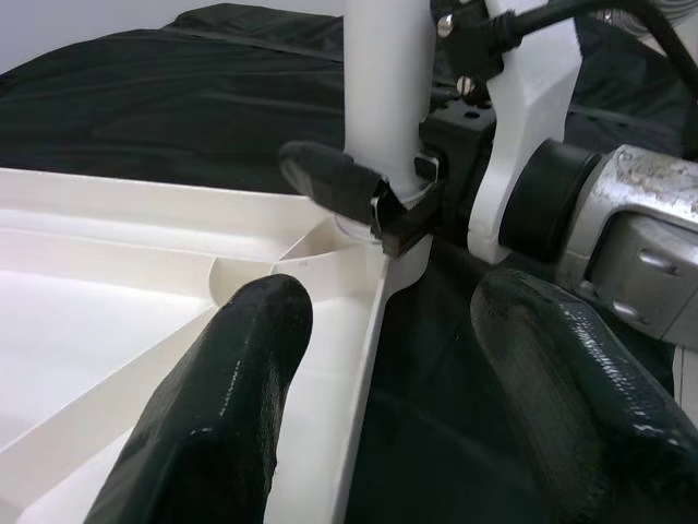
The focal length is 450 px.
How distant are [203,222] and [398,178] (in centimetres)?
12.2

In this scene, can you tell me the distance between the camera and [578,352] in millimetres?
65

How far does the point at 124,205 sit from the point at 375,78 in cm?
16.9

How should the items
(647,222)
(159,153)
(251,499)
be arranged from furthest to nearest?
1. (159,153)
2. (647,222)
3. (251,499)

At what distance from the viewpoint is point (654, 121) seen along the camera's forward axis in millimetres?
390

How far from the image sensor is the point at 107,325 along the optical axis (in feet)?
0.702

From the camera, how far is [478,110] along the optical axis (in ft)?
0.557

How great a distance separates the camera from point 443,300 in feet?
0.748

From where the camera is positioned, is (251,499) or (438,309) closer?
(251,499)

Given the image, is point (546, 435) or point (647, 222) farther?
point (647, 222)

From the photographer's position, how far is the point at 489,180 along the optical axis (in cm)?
16.1

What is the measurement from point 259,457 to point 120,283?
8.00 inches

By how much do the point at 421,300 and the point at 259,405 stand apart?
17.3 cm

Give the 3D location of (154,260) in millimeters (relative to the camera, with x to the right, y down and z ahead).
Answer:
(-101, 0, 226)

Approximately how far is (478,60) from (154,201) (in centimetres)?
19.4

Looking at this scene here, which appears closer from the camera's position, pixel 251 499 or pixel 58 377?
pixel 251 499

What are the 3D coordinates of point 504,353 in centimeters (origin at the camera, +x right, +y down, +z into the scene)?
(2.9, 1.8, 8.5)

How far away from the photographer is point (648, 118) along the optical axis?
15.55 inches

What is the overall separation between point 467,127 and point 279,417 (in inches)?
5.05

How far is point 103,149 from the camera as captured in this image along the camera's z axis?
0.369 m

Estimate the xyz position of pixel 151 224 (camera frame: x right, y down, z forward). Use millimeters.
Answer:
(-120, -22, 264)

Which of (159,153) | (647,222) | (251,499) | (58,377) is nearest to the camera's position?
(251,499)

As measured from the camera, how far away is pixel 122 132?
38.7 centimetres
